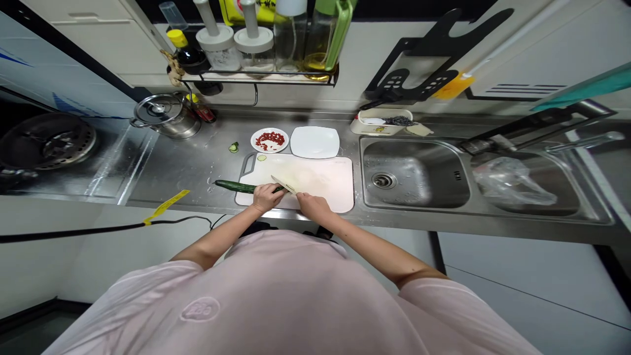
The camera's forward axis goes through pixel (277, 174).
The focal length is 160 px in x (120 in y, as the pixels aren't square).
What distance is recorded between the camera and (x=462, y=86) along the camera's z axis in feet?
1.359

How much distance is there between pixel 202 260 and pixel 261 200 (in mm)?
222

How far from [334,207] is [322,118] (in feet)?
1.545

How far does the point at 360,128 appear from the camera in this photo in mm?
585

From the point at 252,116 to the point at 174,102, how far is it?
11.27 inches

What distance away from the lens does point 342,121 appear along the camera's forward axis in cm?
63.5

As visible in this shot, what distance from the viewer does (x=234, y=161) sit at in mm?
594

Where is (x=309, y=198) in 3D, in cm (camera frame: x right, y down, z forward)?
(8.4, 8.4, 41.3)

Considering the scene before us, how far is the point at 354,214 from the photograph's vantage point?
507 millimetres

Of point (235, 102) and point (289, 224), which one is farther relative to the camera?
point (289, 224)

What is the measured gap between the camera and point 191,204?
1.804 ft

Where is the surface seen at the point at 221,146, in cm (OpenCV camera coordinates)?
(-22.8, -14.9, 63.6)

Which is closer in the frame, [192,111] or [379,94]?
[379,94]

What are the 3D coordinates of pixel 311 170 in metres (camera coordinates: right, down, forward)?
(0.122, -0.019, 0.559)

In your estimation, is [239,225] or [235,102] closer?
[239,225]

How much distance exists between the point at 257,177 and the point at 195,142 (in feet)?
1.141

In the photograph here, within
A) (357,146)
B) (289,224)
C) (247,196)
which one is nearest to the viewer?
(247,196)

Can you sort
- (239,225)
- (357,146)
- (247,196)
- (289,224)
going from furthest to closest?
1. (289,224)
2. (357,146)
3. (247,196)
4. (239,225)

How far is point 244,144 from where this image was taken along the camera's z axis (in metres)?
0.623

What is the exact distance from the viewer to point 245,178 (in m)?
0.560

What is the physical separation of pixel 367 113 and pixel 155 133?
2.838ft

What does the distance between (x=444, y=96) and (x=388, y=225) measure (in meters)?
0.528

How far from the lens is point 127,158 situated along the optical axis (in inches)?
25.08
